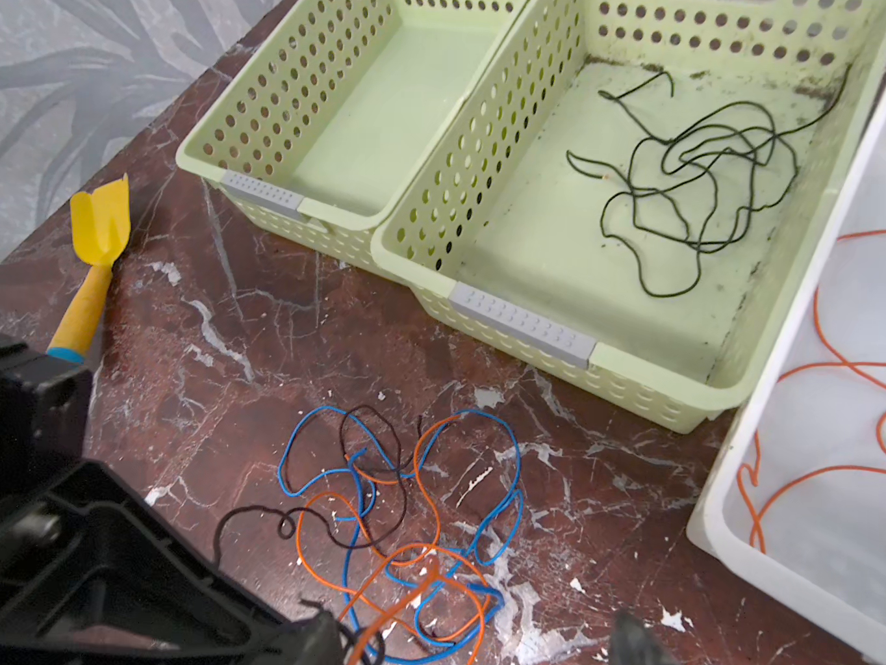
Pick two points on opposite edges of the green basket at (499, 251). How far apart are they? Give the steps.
Actual size ≈ 21.6 cm
Opposite edges: (487, 71), (823, 224)
Size in the image = sqrt((823 - 487)^2 + (224 - 71)^2) = 369 px
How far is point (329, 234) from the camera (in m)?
0.320
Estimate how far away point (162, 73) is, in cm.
55.6
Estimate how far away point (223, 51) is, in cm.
58.9
